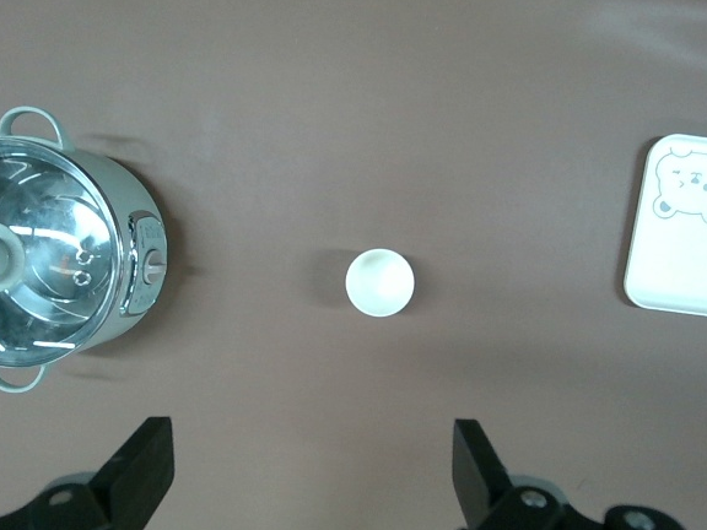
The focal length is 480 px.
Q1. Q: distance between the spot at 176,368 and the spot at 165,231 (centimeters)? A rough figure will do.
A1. They're about 19 cm apart.

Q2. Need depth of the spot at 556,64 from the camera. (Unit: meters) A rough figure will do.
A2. Roughly 0.60 m from the viewpoint.

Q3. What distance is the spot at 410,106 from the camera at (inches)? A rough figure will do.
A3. 24 in.

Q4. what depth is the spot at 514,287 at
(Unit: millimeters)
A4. 624 mm or so.

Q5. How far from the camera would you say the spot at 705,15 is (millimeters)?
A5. 594 mm, roughly.

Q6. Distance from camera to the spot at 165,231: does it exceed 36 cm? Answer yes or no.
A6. Yes.

